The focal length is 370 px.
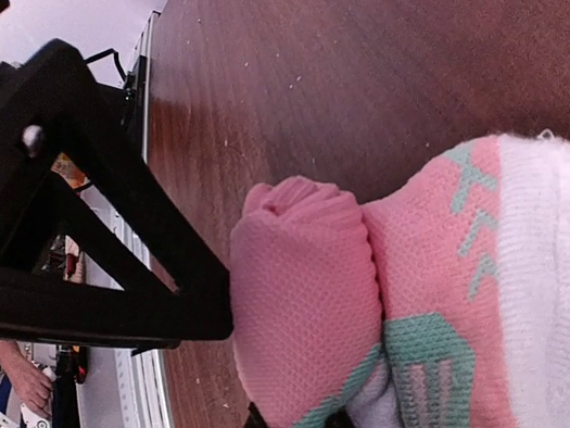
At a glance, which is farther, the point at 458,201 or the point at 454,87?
the point at 454,87

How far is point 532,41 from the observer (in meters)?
0.07

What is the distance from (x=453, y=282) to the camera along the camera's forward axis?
6.7 centimetres

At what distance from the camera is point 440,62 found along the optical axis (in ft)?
0.32

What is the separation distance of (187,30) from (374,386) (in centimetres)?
32.9

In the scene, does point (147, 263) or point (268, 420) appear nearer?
point (268, 420)

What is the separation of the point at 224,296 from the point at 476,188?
62mm

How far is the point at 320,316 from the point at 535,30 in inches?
3.63

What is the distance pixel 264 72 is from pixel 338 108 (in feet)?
0.21

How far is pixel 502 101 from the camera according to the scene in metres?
0.08

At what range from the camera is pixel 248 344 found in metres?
0.08

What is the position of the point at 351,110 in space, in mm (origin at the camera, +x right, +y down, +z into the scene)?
(24, -37, 127)

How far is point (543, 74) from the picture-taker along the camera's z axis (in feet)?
0.24

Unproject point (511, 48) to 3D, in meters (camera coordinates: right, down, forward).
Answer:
(0.061, -0.045, 0.080)

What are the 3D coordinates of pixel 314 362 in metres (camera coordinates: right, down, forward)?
(0.006, 0.031, 0.072)

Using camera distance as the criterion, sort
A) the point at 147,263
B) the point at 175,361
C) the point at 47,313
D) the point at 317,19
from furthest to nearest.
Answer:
the point at 147,263 → the point at 175,361 → the point at 317,19 → the point at 47,313

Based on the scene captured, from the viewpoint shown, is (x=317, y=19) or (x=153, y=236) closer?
(x=153, y=236)

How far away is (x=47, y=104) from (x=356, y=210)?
0.07 m

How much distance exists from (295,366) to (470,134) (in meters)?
0.07

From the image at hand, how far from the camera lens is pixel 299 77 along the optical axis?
0.15 meters

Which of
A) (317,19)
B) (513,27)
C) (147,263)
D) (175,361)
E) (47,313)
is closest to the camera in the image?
(47,313)

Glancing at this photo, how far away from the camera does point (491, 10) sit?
0.09 metres

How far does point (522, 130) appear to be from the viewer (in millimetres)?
77
